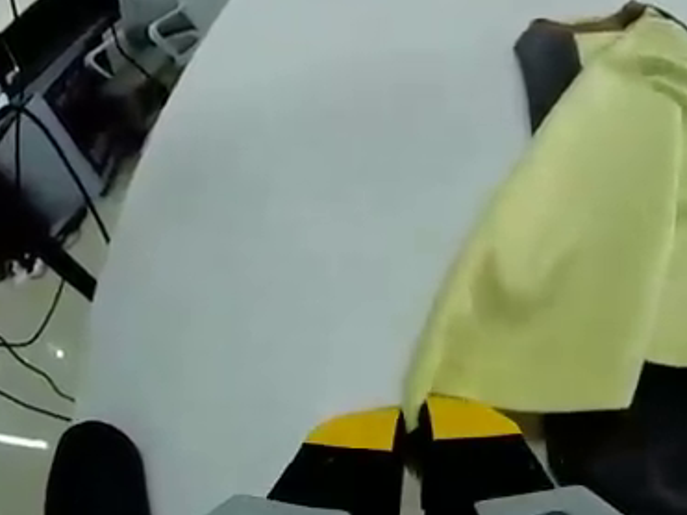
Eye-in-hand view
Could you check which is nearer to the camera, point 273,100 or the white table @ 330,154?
The white table @ 330,154 is closer to the camera.
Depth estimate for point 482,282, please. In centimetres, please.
Close to 14.7 centimetres.
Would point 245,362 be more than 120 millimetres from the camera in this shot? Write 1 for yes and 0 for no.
1
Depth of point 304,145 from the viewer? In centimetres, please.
Close to 26.7 centimetres.
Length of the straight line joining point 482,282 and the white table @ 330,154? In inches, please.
5.7 inches
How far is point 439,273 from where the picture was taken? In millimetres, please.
180 millimetres, roughly.
